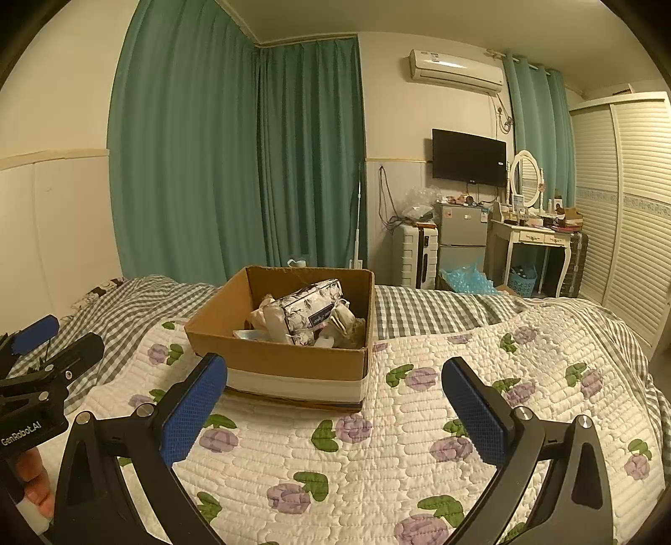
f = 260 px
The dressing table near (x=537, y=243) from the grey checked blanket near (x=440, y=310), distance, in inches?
71.2 in
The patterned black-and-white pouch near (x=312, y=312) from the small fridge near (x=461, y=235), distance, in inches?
65.6 in
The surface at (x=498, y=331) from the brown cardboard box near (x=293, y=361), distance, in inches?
13.2 in
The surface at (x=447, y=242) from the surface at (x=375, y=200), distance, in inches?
27.4 in
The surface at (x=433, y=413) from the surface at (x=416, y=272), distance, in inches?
62.7 in
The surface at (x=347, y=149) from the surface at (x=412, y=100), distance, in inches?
28.9 in
